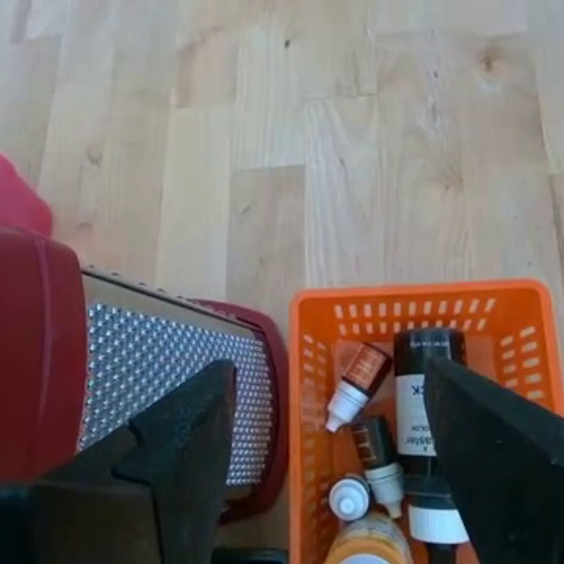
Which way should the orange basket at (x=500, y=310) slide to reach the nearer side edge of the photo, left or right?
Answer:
Right.
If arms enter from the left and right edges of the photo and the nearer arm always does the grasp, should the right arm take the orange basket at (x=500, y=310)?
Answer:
Yes.
